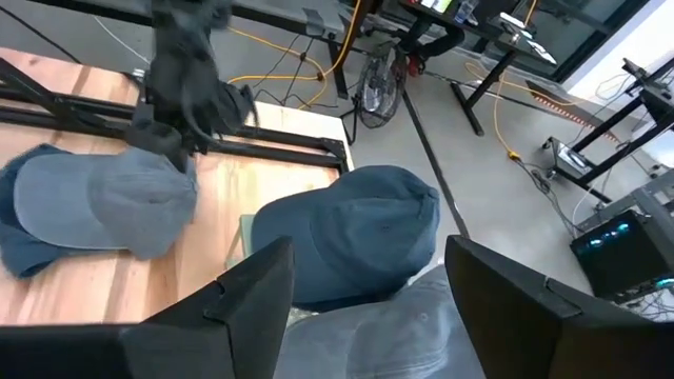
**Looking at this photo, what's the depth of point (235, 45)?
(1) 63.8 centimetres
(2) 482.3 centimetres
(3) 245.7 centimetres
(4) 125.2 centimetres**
3

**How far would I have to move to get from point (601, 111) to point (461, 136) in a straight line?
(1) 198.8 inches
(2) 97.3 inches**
2

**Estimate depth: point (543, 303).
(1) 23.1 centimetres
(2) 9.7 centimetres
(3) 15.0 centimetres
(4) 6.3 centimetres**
4

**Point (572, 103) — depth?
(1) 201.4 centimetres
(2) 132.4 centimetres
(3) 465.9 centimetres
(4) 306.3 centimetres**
3

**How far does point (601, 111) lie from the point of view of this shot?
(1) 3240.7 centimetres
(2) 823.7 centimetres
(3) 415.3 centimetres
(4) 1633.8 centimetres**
3

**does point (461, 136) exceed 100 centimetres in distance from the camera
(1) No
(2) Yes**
2

